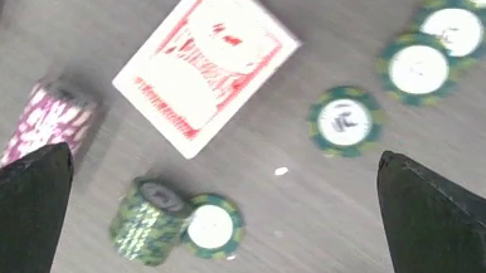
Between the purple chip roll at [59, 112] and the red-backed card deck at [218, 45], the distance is 10 cm.
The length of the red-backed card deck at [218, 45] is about 9 cm.
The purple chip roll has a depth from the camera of 31 cm.
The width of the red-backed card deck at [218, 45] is 7 cm.
